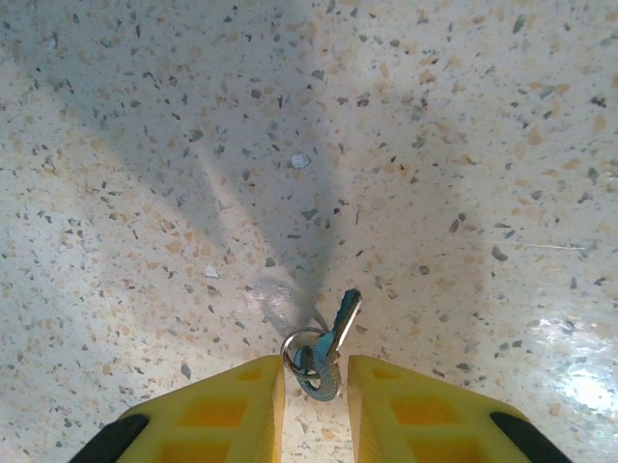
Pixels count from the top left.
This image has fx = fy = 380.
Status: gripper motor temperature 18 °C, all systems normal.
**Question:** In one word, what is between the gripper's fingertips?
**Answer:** Key

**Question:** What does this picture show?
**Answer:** It shows a pale speckled surface seen from above, with a key and ring between the tips of two yellow and orange gripper fingers.

**Question:** Pixel (575, 189) is how far from the camera?
**Answer:** 79 mm

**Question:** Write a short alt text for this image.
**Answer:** Yellow gripper fingers around a key on a metal ring, above a speckled surface.

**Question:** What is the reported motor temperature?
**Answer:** 18 °C

